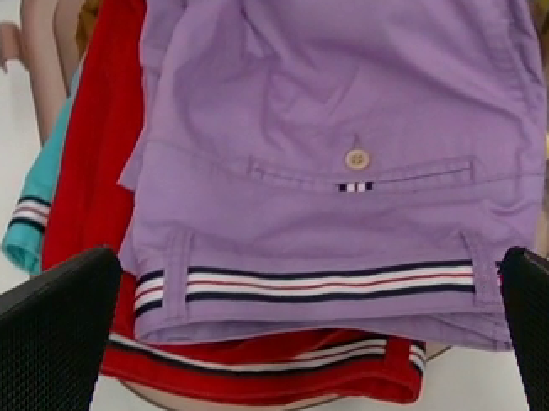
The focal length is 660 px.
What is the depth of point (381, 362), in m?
0.323
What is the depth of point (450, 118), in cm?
38.1
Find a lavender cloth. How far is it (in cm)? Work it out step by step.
Location: (335, 167)
Endpoints: (147, 96), (544, 92)
Span in the image = sqrt((544 - 147)**2 + (96 - 92)**2) = 397 px
True span ~ 22.4 cm
Distance from the camera = focal length * true span / span in the image = 660 * 22.4 / 397 = 37.2 cm
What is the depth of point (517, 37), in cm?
36.1
